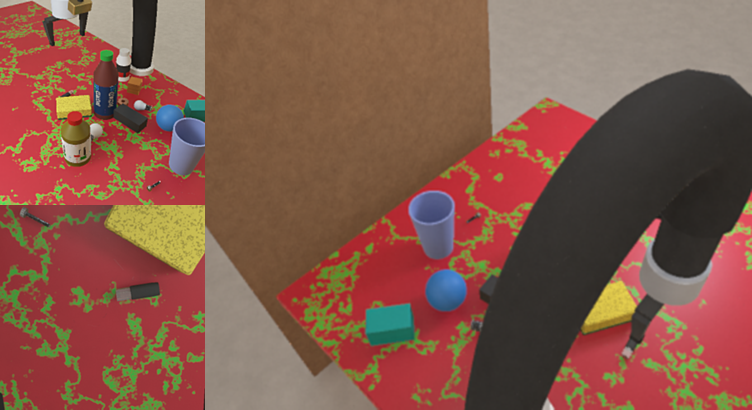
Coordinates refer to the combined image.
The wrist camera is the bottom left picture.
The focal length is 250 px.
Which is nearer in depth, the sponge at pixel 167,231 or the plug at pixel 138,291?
the sponge
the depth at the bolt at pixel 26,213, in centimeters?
around 24.5 centimeters
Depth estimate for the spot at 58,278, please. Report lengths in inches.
around 10.5 inches
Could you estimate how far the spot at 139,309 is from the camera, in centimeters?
around 26.9 centimeters
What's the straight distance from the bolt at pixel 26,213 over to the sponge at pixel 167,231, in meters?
around 0.134 meters
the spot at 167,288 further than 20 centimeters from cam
yes
